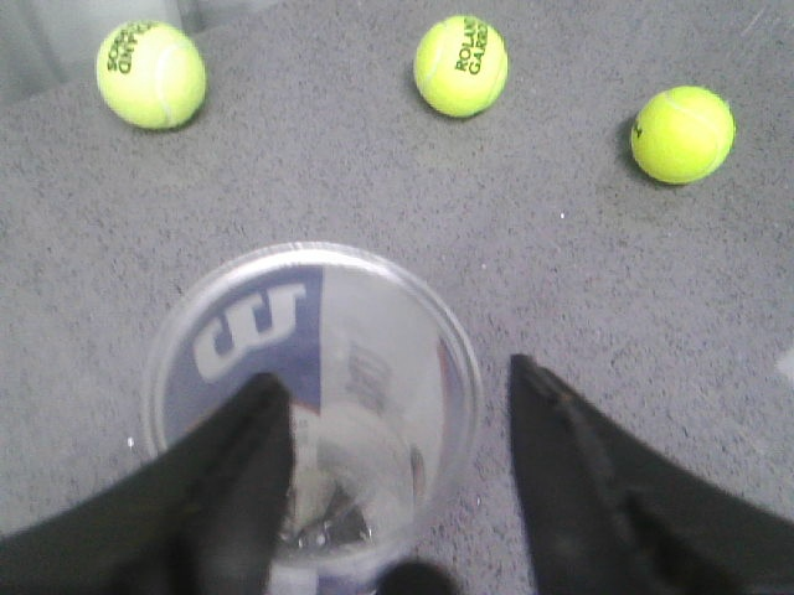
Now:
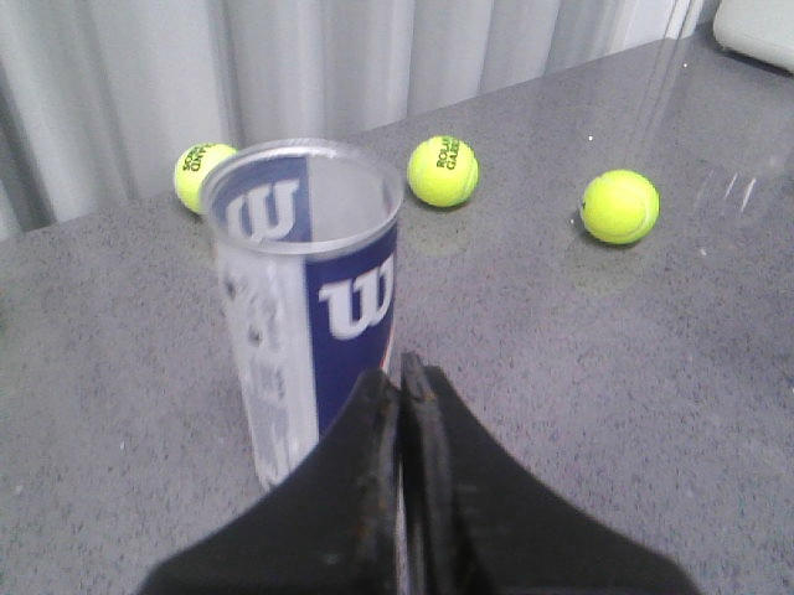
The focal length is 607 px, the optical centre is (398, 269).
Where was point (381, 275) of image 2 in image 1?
moved
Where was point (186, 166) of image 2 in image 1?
[112, 64]
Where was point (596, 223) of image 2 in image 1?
[651, 160]
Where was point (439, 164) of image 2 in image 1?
[459, 66]
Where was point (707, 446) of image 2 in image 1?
[746, 480]
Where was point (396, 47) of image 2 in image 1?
out of view
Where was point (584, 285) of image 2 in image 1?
[626, 246]
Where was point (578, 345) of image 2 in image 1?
[613, 337]
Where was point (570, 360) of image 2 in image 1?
[602, 359]
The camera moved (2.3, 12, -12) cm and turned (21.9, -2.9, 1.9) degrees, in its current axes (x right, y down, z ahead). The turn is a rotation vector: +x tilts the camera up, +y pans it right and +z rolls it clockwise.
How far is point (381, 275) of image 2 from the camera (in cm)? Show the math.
In image 1: it moved, so can't triangulate
Depth ≈ 22.8 cm
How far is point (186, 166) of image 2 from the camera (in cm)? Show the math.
In image 1: (112, 64)
Lens distortion: small
With the camera's turn undone = (112, 64) rotated by (-21.9, 2.9, -1.9) degrees = (159, 313)
Disparity in y = 313 - 166 = 147 px
Pixels from centre = 313 - 269 = 44 px
Depth = (focal length × move down - pixels from centre × move ahead) / disparity = (607 × 12 - 44 × (-12)) / 147 = (7284 - (-528)) / 147 = 7812 / 147 = 53.1 cm
